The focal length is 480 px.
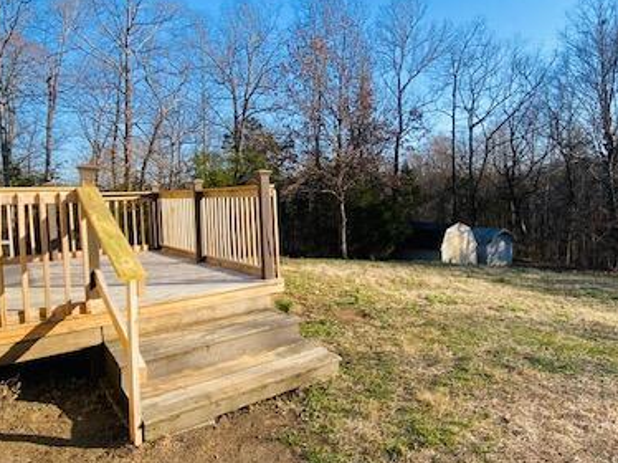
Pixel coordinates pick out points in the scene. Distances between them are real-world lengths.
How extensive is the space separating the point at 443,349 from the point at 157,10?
646 inches

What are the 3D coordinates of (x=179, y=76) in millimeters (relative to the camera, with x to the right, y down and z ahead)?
(-4886, -5883, 18034)

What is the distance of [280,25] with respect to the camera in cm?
1834

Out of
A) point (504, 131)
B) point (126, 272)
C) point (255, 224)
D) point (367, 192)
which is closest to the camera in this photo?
point (126, 272)

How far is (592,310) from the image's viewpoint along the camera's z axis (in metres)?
6.53

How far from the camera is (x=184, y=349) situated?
336 centimetres

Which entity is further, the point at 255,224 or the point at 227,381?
the point at 255,224

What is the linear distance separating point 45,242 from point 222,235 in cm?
234

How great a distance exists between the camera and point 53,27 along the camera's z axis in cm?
1711

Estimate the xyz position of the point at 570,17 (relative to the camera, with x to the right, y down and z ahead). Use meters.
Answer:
(10.28, -8.42, 18.00)

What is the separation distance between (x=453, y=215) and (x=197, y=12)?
1413 centimetres

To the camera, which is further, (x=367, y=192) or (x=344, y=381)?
(x=367, y=192)

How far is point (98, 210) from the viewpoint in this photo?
10.4 feet

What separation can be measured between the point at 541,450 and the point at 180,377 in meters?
2.25

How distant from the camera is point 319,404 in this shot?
129 inches

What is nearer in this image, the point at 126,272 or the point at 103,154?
the point at 126,272

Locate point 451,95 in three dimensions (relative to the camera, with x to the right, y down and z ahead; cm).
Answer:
(671, -642, 2184)

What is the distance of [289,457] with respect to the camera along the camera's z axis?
2.69 meters

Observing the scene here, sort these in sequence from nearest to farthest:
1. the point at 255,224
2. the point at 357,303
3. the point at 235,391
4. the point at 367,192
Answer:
the point at 235,391, the point at 255,224, the point at 357,303, the point at 367,192

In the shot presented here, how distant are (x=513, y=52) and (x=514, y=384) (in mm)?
21355

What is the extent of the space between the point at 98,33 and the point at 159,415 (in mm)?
17025

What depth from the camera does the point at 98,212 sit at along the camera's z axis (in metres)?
3.16

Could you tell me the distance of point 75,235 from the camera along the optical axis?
6.27 m
